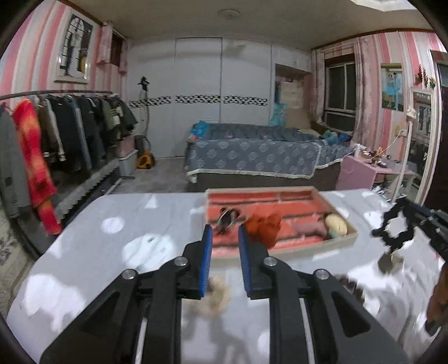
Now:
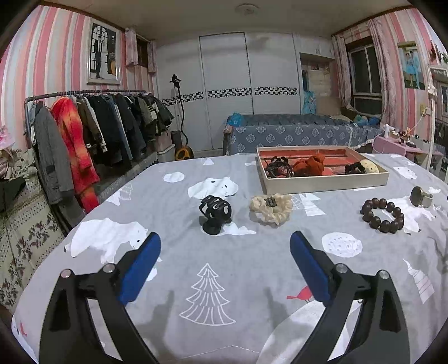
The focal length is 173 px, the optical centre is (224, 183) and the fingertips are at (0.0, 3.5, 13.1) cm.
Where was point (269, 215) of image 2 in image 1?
[202, 310]
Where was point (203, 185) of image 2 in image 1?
[140, 244]
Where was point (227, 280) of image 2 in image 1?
out of view
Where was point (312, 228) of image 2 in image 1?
[250, 323]
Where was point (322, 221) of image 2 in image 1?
[266, 312]
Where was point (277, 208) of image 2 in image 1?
[214, 298]
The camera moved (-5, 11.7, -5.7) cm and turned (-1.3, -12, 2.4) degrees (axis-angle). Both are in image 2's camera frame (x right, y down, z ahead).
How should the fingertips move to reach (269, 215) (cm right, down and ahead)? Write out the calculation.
Same point in image 1: (202, 310)
Lens distortion: too large to triangulate
Depth ≈ 24.5 cm
Right of the camera ≈ 6.6 cm
Down from the camera ≈ 4.7 cm
Offset = (right, down, depth) - fingertips = (6.6, 4.7, 24.5) - (0.0, 3.5, 13.1) = (6.6, 1.2, 11.4) cm
Between the fingers? no
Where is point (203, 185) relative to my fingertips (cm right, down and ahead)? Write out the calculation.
Same point in image 1: (140, 244)
Lens distortion: too large to triangulate
Depth ≈ 38.9 cm
Right of the camera = (x - centre x) * depth / focal length = (203 - 224) * 38.9 / 173 = -4.7 cm
Down from the camera = (y - centre y) * depth / focal length = (185 - 183) * 38.9 / 173 = 0.4 cm
Offset = (right, down, depth) - fingertips = (-4.7, 0.4, 38.9) - (0.0, 3.5, 13.1) = (-4.7, -3.1, 25.8) cm
Between the fingers? no
